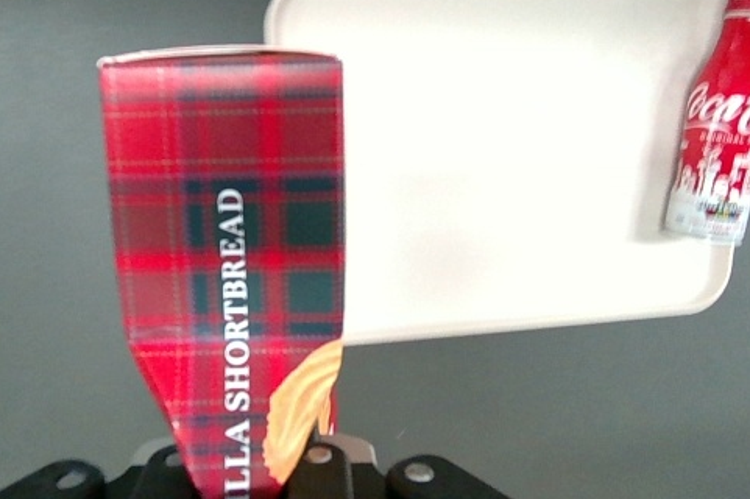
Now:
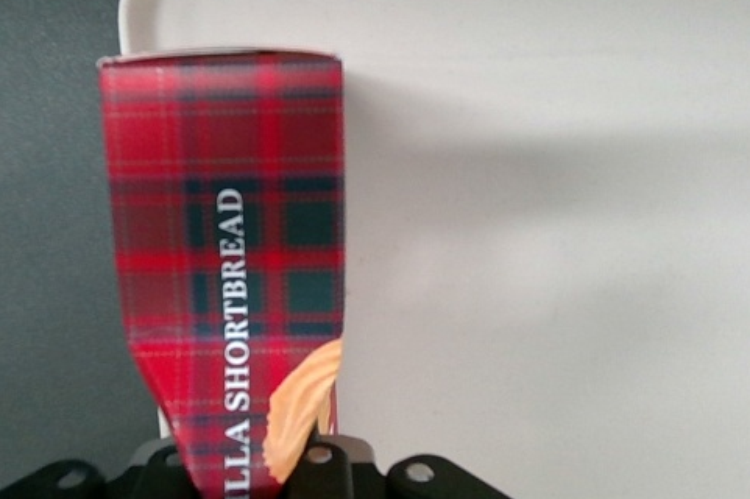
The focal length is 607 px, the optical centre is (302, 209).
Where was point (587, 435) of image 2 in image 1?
[479, 238]
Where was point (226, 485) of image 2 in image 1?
moved
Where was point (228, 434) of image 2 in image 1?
moved
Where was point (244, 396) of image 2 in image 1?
moved
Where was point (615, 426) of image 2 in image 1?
[493, 233]
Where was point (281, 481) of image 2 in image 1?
moved
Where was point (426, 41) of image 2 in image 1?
[406, 38]
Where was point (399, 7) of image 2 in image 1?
[394, 21]
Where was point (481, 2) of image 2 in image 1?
[432, 20]
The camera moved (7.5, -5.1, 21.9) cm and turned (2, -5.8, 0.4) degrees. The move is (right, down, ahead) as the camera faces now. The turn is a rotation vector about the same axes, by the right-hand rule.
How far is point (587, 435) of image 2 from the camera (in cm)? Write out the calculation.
Same point in image 1: (479, 238)
Lens distortion: small
With the camera's turn undone = (479, 238) rotated by (-2, 5.8, -0.4) degrees = (549, 259)
Disparity in y = 259 − 435 = -176 px
Pixels from centre = 259 − 209 = 50 px
Depth = (focal length × move down − pixels from centre × move ahead) / disparity = (607 × (-5.1) − 50 × 21.9) / (-176) = (-3095.7 − 1095) / (-176) = -4190.7 / (-176) = 23.8 cm
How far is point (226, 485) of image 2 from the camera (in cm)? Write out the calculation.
Same point in image 1: it moved, so can't triangulate
Estimated depth ≈ 11.5 cm
